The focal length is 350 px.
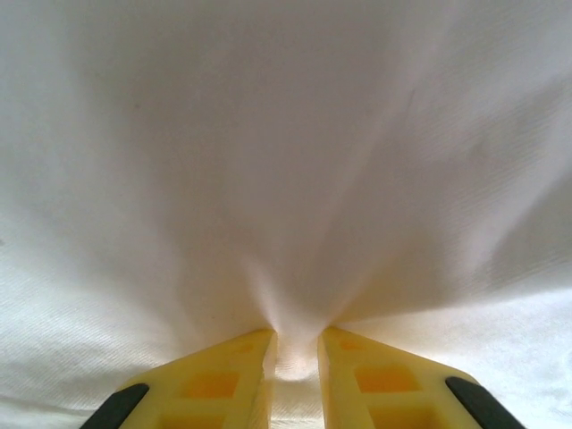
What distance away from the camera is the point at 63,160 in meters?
0.060

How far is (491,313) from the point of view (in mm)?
87

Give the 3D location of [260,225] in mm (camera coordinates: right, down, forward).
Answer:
(-6, 2, 69)

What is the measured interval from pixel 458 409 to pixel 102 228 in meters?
0.070

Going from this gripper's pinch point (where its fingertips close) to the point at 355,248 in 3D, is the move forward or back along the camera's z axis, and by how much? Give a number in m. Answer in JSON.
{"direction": "back", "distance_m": 0.023}

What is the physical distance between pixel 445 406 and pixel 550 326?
58mm

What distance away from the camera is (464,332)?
0.090 m

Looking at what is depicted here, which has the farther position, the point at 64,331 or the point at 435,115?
the point at 64,331

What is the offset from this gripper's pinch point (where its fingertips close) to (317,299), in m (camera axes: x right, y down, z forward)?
(0.005, -0.015, -0.014)

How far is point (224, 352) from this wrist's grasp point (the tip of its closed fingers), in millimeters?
25

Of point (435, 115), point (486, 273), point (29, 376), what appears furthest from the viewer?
point (29, 376)

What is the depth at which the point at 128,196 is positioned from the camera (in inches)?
2.53

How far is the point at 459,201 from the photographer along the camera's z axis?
2.60 inches

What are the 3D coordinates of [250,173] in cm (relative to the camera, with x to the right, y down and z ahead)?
(-0.7, -0.7, 6.3)

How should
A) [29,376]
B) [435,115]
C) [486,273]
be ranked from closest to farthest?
[435,115] → [486,273] → [29,376]

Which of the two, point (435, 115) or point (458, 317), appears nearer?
point (435, 115)

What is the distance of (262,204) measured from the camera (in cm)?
6.7

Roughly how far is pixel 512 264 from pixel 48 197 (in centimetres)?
9.8

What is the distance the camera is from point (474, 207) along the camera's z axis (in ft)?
0.217

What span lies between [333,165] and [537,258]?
0.176ft

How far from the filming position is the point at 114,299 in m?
0.078

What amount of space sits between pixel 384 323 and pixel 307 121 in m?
0.055

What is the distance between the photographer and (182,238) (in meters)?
0.069

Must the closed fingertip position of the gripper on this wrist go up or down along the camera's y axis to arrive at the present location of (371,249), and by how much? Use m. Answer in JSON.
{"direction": "up", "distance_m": 0.027}

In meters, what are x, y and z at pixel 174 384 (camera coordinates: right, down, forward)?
(-0.021, 0.031, 0.064)

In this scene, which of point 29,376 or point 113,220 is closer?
point 113,220

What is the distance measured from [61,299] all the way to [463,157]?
9.0 centimetres
